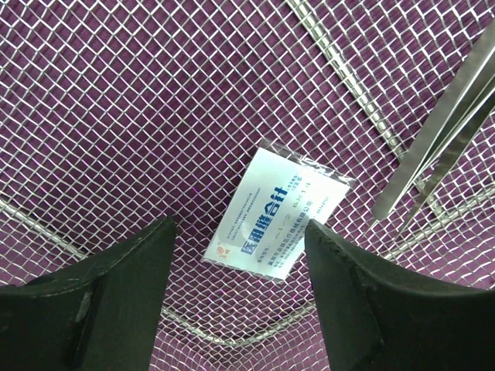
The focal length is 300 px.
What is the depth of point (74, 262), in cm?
16.1
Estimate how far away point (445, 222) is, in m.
0.160
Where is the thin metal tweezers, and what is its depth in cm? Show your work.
Position in the image: (466, 103)
Opposite edges: (429, 116), (470, 142)
Apparent size = sqrt((470 - 429)^2 + (142 - 116)^2) = 49 px
True size: about 2.1 cm
Distance from the camera = focal length * true size / apparent size = 300 * 2.1 / 49 = 12.9 cm
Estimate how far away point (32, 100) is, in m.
0.122
